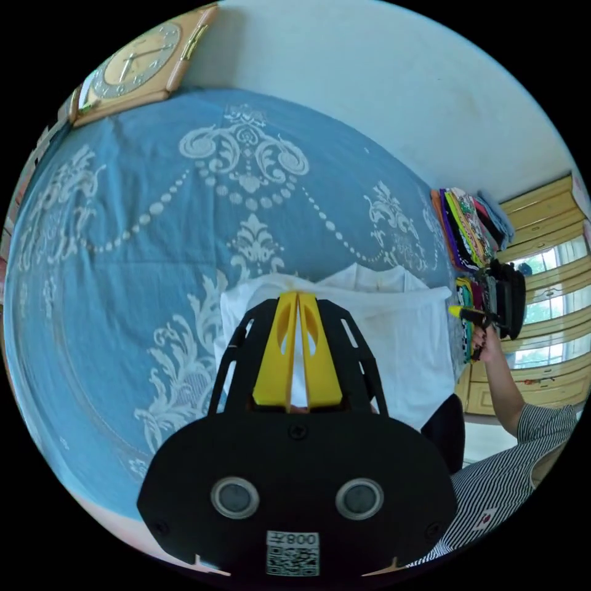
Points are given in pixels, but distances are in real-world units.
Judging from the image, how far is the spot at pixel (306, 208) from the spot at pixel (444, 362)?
The vector from the spot at pixel (306, 208) to the spot at pixel (444, 362) has a length of 91.3 centimetres.
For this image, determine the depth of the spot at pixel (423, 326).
The range from the camera to the spot at pixel (423, 326) is 57.6 centimetres.
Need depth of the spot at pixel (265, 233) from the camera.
The estimated depth of the spot at pixel (265, 233) from the camera is 36.5 centimetres.
